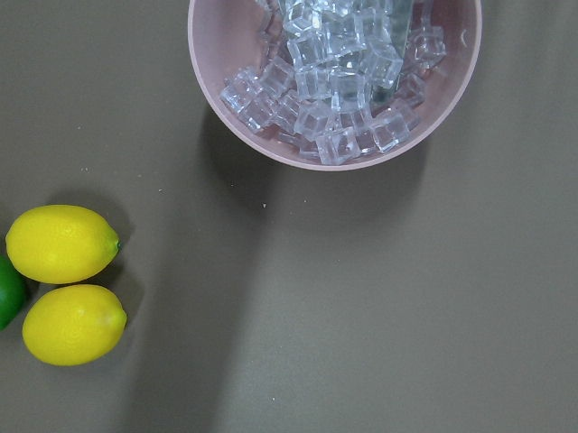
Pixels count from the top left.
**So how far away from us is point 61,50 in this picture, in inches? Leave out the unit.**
15

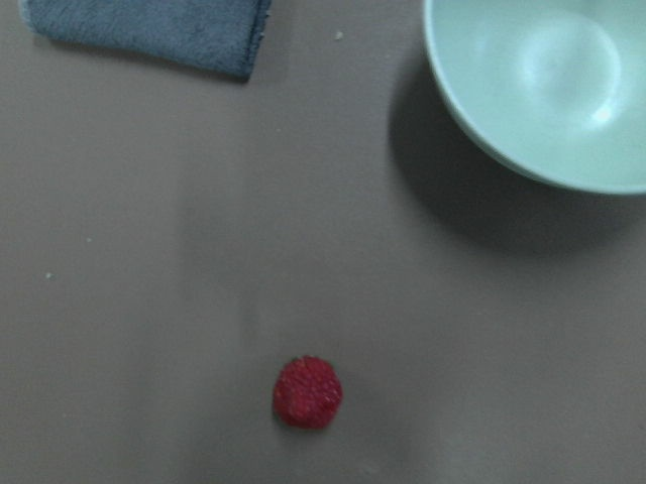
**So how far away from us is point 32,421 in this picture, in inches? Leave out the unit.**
9

